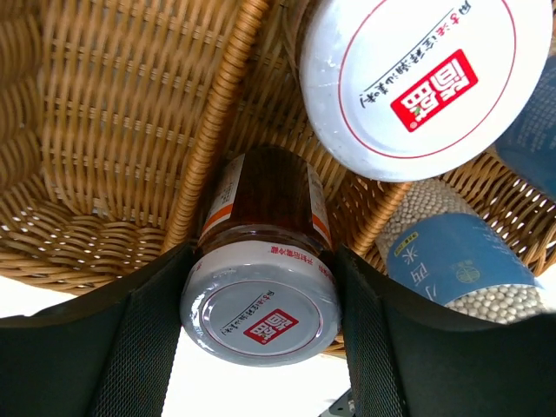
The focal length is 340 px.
From the camera, how far is the point at x=518, y=39? Roughly is fine.
Answer: about 8 cm
depth from camera for the point at x=16, y=19
Roughly is fine.
Answer: about 14 cm
Which one is more in the foreground, the point at x=180, y=396 or the point at x=526, y=214?
Answer: the point at x=526, y=214
